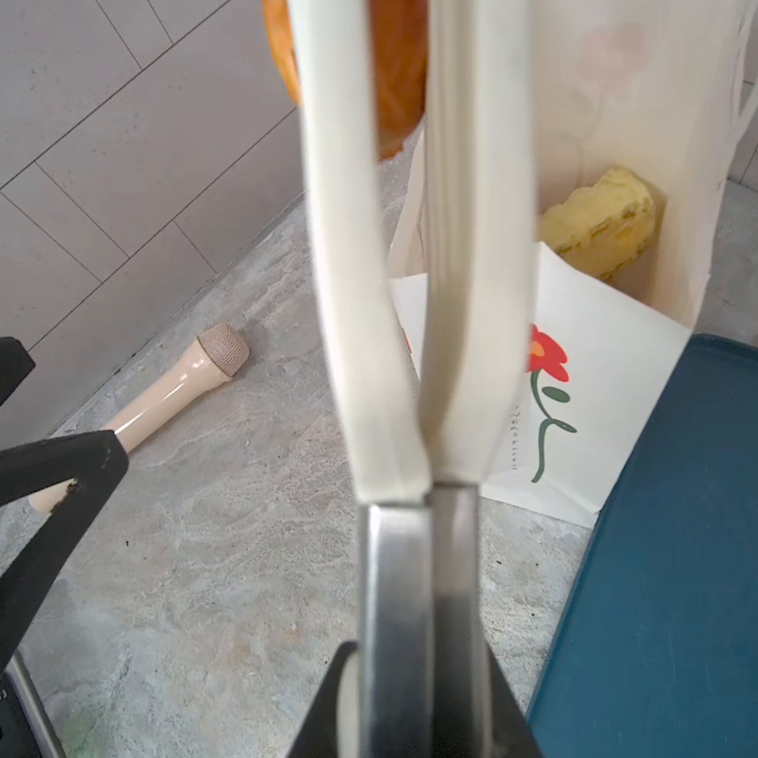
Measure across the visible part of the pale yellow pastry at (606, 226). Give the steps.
Real size ≈ 6.3 cm
Opposite edges: (577, 188), (634, 261)
Size in the image = sqrt((634 - 577)^2 + (261 - 188)^2) = 93 px
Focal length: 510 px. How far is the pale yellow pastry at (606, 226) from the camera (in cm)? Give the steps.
Depth = focal length * real size / size in the image = 510 * 6.3 / 93 = 34.5 cm
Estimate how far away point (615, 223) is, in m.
0.339
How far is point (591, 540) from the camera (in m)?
0.367
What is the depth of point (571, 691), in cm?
33.8
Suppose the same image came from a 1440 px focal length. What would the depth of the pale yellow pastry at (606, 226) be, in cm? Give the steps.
Depth = focal length * real size / size in the image = 1440 * 6.3 / 93 = 97.5 cm
